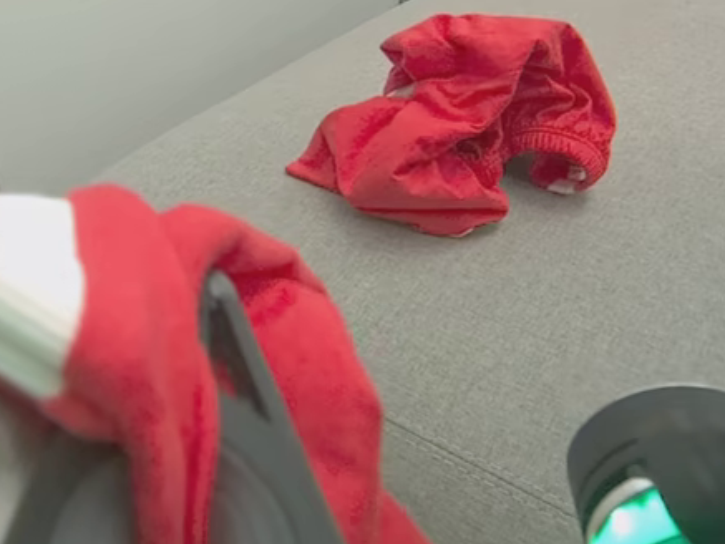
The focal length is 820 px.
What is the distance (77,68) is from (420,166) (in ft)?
1.713

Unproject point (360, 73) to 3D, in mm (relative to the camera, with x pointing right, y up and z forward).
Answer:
(-2, 174, 719)

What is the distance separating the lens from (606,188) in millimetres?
562

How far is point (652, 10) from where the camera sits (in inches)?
33.45

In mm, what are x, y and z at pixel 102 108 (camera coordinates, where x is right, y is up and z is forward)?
(-300, 191, 902)

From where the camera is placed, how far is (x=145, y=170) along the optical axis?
587 millimetres

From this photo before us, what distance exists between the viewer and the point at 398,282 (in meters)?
0.477

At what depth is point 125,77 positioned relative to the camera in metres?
0.917

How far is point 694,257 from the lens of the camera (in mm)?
513

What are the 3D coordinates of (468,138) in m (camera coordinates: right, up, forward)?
(0.063, 0.082, 0.517)

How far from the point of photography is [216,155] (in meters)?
0.590

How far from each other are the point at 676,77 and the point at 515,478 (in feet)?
1.452

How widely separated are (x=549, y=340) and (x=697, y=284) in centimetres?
10.2

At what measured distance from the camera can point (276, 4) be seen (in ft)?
3.758

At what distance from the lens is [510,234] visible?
514 millimetres
